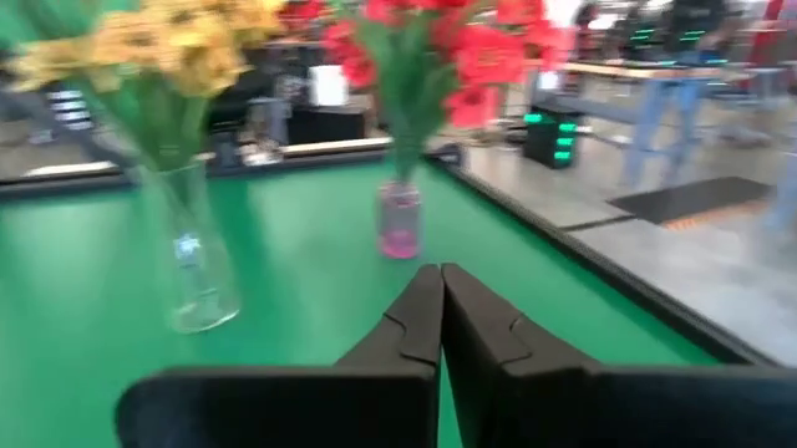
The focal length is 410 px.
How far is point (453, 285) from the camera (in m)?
0.09
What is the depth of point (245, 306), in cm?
39.3
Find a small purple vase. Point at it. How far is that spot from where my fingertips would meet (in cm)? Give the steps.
Where the fingertips would meet: at (437, 290), depth ≈ 10.9 cm
Small purple vase: at (400, 197), depth ≈ 42.7 cm
Forward = object depth − fingertip depth = 42.7 − 10.9 = 31.8 cm
Right of the fingertips ≈ -0.8 cm
Down from the fingertips ≈ -4.5 cm
Distance = √(forward² + right² + down²) = √(31.8² + (-0.8)² + (-4.5)²) = 32.1 cm
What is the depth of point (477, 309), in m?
0.08
